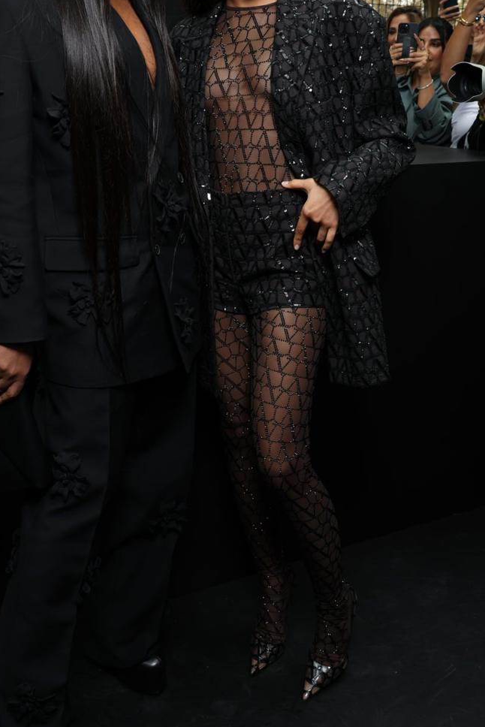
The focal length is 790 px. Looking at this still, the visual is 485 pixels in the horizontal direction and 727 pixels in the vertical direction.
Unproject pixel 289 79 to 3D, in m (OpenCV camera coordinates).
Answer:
(0.09, -0.53, 1.43)

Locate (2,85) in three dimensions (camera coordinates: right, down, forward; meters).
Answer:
(-0.35, -0.41, 1.12)

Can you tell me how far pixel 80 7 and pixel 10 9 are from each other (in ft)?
0.36

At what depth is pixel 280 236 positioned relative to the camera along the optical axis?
153 centimetres

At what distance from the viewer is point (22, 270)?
119cm

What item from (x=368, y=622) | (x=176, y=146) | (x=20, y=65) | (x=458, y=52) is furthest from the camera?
(x=458, y=52)

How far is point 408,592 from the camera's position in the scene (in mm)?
2158

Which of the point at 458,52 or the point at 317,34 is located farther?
the point at 458,52

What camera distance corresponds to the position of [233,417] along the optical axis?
1.71m

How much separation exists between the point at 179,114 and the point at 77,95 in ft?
0.89

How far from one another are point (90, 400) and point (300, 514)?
56cm

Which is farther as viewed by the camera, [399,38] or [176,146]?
[399,38]

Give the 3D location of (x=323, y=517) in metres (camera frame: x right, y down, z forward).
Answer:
(0.17, 0.32, 1.70)

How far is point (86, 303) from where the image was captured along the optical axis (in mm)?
1288

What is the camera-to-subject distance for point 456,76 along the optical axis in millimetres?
2160

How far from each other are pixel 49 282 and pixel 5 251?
0.37 ft

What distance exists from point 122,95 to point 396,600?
1.50 metres

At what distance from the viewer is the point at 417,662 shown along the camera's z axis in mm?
1904

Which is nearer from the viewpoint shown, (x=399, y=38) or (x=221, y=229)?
(x=221, y=229)

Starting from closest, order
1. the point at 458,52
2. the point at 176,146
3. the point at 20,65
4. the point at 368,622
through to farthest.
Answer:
the point at 20,65 → the point at 176,146 → the point at 368,622 → the point at 458,52

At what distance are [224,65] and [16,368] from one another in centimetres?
70

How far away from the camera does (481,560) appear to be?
7.57 ft

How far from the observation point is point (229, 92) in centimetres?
148
